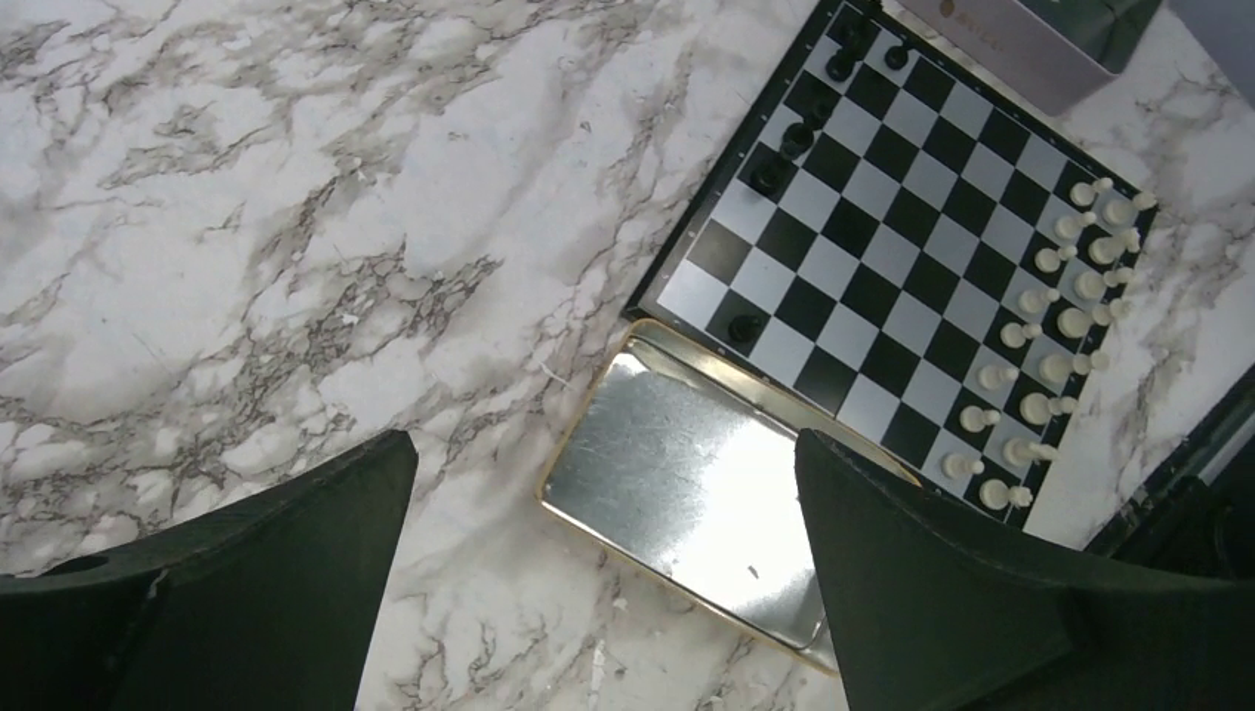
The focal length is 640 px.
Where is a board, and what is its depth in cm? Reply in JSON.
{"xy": [869, 255], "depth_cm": 40.7}
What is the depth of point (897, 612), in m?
0.093
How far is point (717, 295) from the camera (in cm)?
38.6
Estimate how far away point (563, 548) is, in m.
0.363
